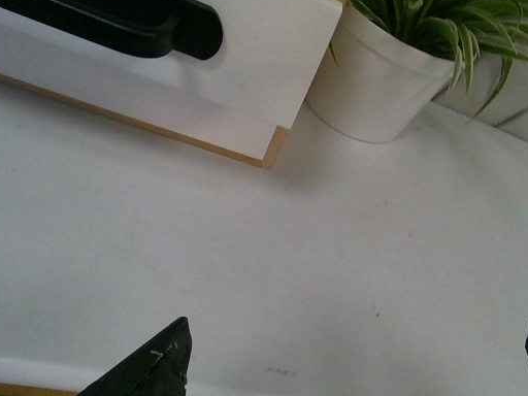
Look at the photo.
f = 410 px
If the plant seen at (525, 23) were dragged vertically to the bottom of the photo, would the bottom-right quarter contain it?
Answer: yes
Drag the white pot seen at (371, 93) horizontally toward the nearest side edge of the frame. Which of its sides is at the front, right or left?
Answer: right
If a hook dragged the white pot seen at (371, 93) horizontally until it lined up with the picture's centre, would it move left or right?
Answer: left
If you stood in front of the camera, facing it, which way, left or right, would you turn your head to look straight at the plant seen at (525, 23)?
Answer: left
